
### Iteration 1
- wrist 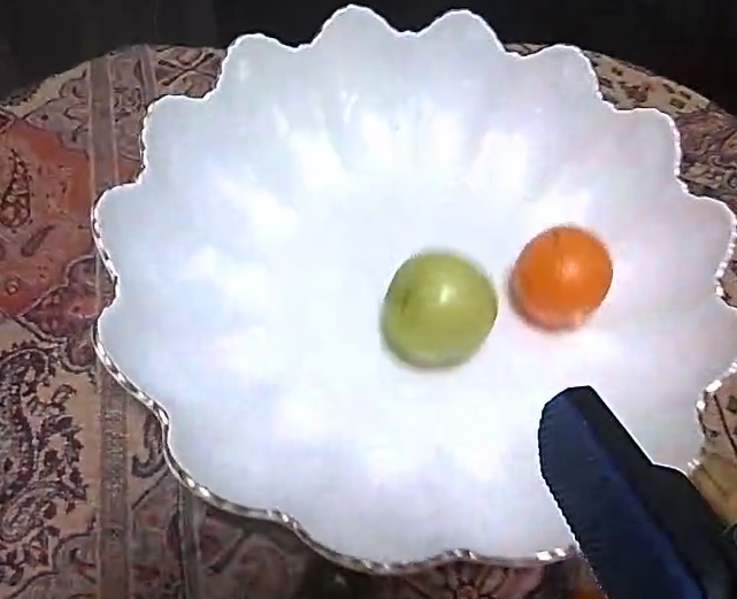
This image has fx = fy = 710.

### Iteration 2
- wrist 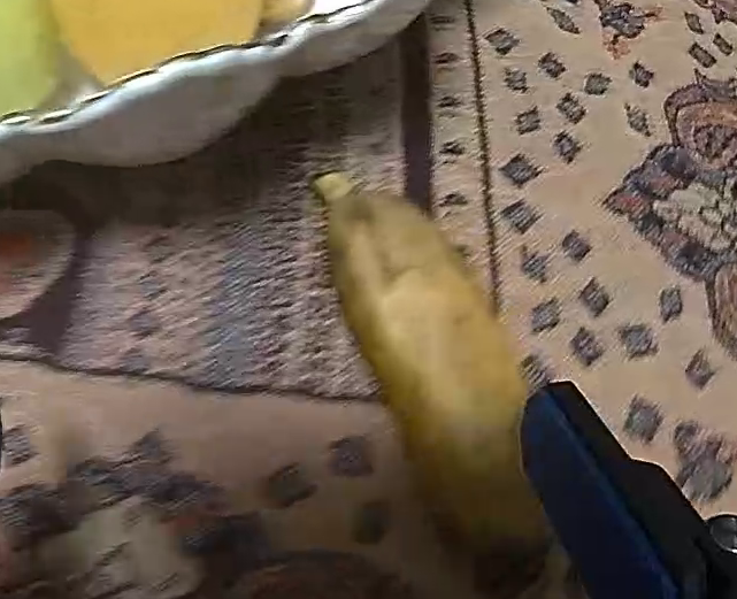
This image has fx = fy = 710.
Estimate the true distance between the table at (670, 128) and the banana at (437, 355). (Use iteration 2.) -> 12.1 cm.
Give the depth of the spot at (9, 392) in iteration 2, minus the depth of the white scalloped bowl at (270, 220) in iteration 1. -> -19.6 cm.
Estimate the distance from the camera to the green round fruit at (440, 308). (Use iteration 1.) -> 30.1 cm.
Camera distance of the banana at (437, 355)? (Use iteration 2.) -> 14.3 cm.
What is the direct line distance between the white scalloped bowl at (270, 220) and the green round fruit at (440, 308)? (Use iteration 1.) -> 10.3 cm.
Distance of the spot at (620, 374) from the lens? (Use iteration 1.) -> 31.5 cm.
